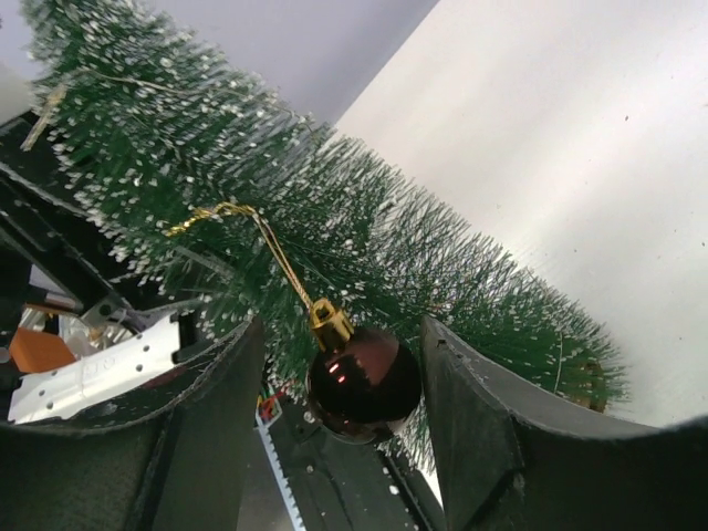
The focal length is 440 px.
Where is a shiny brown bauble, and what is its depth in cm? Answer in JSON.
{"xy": [365, 386], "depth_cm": 13.2}
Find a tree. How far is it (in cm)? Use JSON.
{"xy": [168, 133], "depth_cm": 14.2}
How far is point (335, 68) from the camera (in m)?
0.65
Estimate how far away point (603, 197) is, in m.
0.37
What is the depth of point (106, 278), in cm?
20.7
